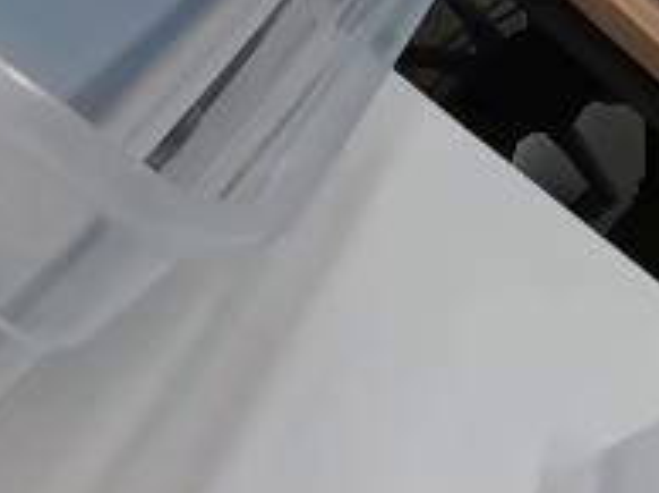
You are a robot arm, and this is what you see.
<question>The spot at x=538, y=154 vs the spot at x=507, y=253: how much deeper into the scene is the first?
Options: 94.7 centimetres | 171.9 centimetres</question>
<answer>171.9 centimetres</answer>
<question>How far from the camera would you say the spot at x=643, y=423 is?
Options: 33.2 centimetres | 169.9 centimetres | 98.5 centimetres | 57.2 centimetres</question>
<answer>57.2 centimetres</answer>
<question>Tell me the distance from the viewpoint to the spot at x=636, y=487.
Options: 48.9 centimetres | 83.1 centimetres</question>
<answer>48.9 centimetres</answer>
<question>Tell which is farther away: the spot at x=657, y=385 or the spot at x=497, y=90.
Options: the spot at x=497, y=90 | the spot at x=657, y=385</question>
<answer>the spot at x=497, y=90</answer>
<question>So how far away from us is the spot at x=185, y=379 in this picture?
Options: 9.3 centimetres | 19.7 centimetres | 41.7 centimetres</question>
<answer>41.7 centimetres</answer>
